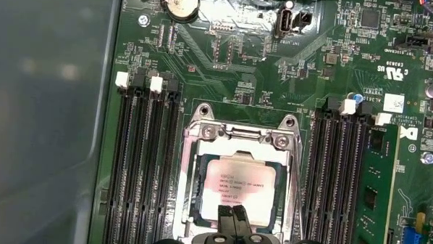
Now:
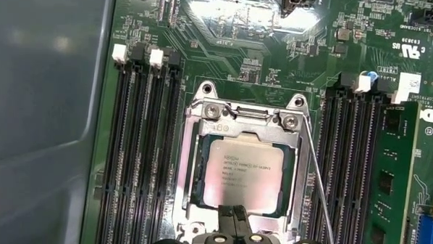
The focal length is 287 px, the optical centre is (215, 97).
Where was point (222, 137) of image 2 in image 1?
[218, 156]
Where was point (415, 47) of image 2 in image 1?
[399, 70]
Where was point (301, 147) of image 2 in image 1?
[292, 164]
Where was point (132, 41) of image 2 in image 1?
[134, 66]
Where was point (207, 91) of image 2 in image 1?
[204, 112]
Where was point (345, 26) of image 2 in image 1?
[332, 50]
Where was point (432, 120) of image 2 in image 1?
[415, 138]
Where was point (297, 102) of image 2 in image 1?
[288, 123]
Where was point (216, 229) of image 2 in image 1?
hidden
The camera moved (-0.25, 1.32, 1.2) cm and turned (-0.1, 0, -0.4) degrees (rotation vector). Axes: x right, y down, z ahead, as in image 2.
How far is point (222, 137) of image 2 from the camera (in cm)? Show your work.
Match in image 1: (218, 156)
Lens distortion: small
Corrected for the turn = (218, 156) rotated by (0.1, 0, 0.4) degrees = (218, 155)
Parallax in y = 155 − 137 = 18 px
Pixels from centre = 155 − 97 = 58 px
Depth = (focal length × move down − pixels from centre × move ahead) / parallax = (287 × 1.32 − 58 × 1.2) / 18 = (378.84 − 69.6) / 18 = 309.24 / 18 = 17.2 cm
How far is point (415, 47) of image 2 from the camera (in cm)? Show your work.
Match in image 1: (399, 70)
Lens distortion: small
Corrected for the turn = (399, 70) rotated by (0.1, 0, 0.4) degrees = (399, 71)
Parallax in y = 71 − 47 = 24 px
Pixels from centre = 71 − 97 = -26 px
Depth = (focal length × move down − pixels from centre × move ahead) / parallax = (287 × 1.32 − (-26) × 1.2) / 24 = (378.84 − (-31.2)) / 24 = 410.04 / 24 = 17.1 cm
